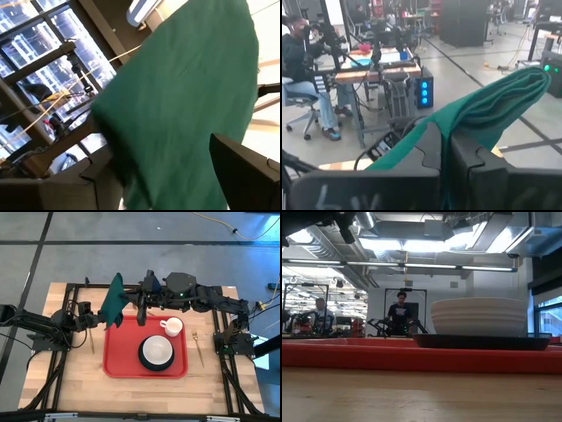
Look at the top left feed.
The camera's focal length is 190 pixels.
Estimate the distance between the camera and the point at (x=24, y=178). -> 0.59 m.
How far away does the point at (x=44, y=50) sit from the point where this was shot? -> 3.13 m.
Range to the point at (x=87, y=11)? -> 3.30 m.
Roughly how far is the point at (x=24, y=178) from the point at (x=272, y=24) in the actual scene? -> 2.79 m.
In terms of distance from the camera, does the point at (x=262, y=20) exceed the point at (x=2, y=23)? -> No.
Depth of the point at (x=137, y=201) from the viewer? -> 0.09 m.
